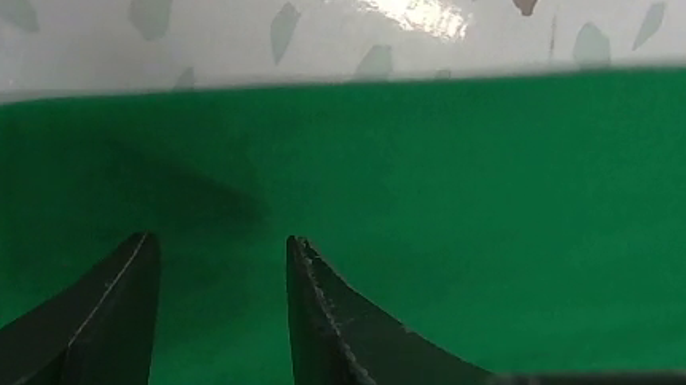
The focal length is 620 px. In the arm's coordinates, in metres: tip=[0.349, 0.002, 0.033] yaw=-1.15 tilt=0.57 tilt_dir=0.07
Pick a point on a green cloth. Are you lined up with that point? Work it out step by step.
Green cloth: pixel (551, 223)
Spot straight below the gripper: (209, 218)
Error right in the picture ≈ 0.106 m
Error up in the picture ≈ -0.011 m
Picture right, in the arm's axes = (cos(yaw), sin(yaw)) = (cos(-1.15), sin(-1.15)) = (0.408, -0.913)
Picture up, in the arm's axes = (-sin(yaw), cos(yaw)) = (0.913, 0.408)
Move = error right · picture right + error up · picture up = 0.106 · (0.408, -0.913) + (-0.011) · (0.913, 0.408) = (0.033, -0.101) m
Goal = tip + move = (0.349, 0.002) + (0.033, -0.101) = (0.382, -0.099) m
Distance to move = √(0.033² + (-0.101)²) = 0.106 m
Lined up (within 0.02 m)? 0.106 ≥ 0.02, so no
